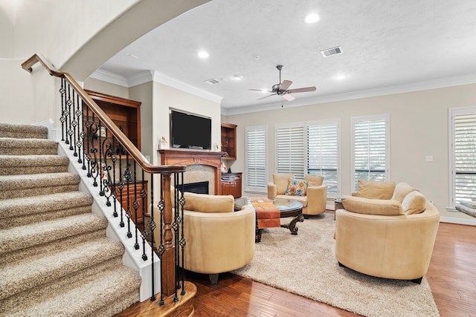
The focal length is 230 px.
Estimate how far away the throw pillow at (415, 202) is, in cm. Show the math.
Endpoints: (401, 203), (426, 203)
Actual size ≈ 26.7 cm
Apparent size = 426 - 401 = 25 px
Distance = focal length × actual size / apparent size = 230 × 26.7 / 25 = 245.6 cm
